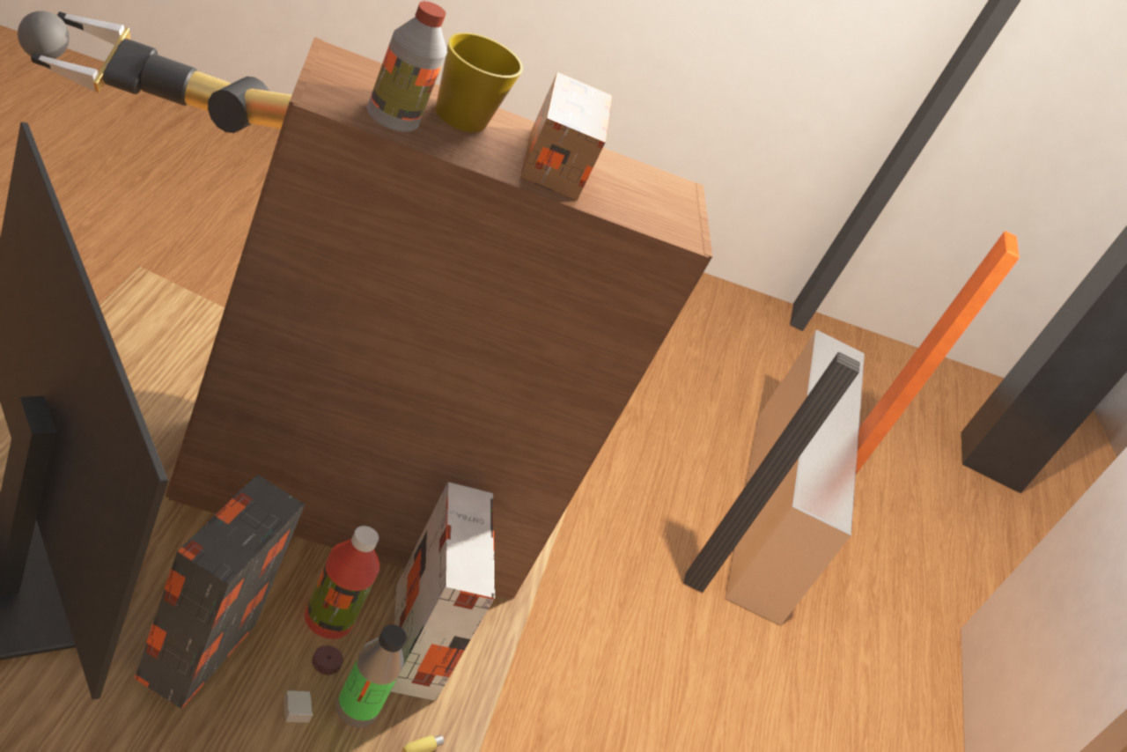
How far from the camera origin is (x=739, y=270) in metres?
4.489

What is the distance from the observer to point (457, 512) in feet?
5.382

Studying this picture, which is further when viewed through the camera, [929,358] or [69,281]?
[929,358]

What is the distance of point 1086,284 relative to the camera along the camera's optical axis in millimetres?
3949

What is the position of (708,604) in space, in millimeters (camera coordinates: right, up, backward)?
(358, -565, -3276)

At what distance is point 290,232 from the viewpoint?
4.887 ft

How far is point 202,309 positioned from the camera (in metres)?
2.058

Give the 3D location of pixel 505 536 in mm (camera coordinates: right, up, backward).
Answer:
(-78, -216, -1783)

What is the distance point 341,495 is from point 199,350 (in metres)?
0.402

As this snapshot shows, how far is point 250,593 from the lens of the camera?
1521 mm

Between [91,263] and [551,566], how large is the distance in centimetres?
137.3

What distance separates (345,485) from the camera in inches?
68.11

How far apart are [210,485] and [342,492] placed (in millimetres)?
171

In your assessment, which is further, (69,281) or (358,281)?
(358,281)

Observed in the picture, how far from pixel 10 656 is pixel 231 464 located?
14.02 inches

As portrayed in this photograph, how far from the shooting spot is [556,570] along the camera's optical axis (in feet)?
10.355

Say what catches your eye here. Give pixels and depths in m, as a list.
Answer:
- ball (43,34): 1.792 m
- gear (327,659): 1.646 m
